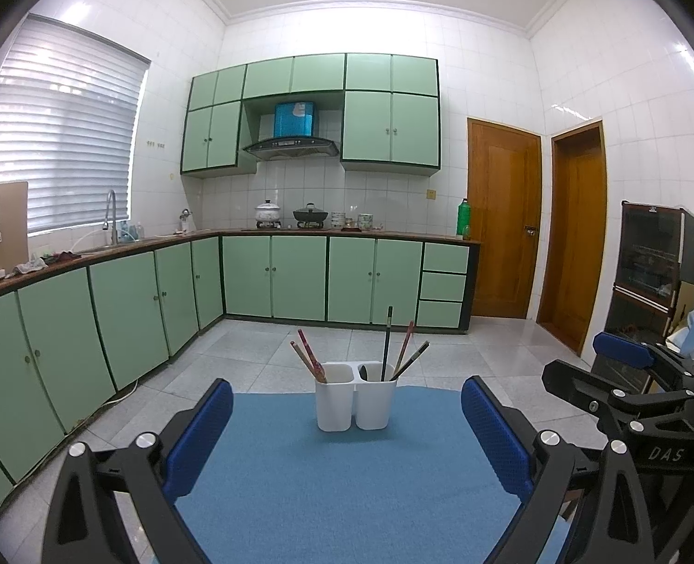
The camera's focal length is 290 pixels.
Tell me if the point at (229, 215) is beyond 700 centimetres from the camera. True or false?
False.
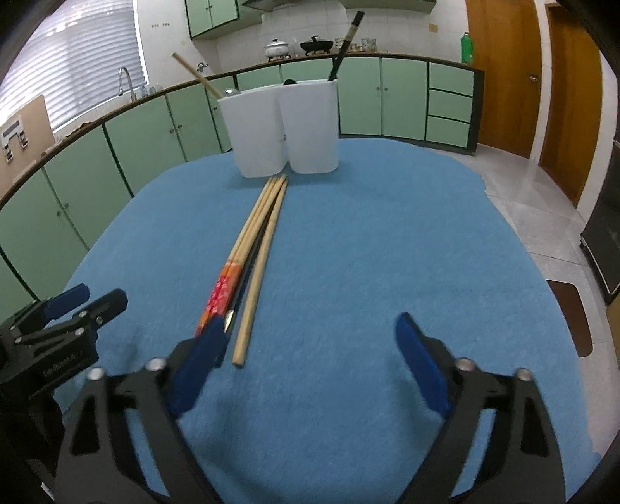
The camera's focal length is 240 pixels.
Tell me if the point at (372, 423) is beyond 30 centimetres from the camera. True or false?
False.
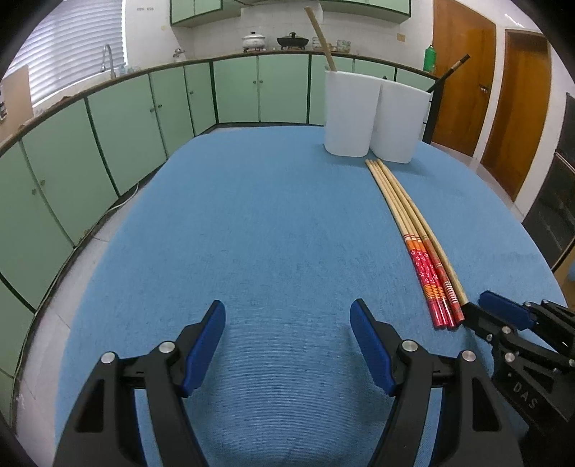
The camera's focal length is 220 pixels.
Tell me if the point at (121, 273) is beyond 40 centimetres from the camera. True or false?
False.
